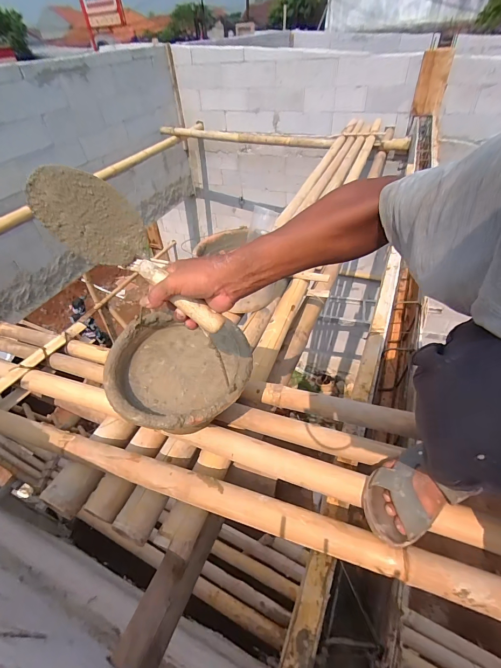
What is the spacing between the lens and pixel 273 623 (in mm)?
1771

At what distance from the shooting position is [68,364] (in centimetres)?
85.3

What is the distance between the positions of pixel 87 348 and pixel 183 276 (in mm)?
667

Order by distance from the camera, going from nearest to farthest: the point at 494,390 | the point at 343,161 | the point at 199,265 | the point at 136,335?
the point at 494,390
the point at 199,265
the point at 136,335
the point at 343,161

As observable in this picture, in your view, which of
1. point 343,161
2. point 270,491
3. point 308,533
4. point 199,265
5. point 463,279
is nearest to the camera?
point 463,279

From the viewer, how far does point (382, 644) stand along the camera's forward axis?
49.8 centimetres

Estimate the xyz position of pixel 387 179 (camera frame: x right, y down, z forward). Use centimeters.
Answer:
(16.2, -18.3, 37.1)

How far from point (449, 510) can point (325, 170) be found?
7.001ft

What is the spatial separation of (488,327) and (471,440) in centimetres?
8.4

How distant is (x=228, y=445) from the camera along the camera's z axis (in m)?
0.625

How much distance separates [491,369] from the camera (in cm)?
21.8

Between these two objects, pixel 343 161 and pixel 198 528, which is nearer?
pixel 198 528

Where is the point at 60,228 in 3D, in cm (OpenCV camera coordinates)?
(-23.5, -13.0, 38.7)

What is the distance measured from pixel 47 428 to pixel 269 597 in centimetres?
187.9

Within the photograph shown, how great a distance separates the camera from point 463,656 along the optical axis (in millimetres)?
1661

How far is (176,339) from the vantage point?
0.639 meters

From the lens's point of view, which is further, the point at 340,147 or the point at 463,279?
the point at 340,147

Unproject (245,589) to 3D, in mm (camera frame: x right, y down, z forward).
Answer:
(-31, 1537, 1885)

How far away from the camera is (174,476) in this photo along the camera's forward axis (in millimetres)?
585

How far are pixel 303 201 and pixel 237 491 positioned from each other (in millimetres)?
1645

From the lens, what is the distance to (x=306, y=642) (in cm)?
48.6

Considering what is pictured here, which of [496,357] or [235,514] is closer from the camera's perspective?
[496,357]

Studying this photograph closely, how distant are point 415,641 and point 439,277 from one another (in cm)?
238.0
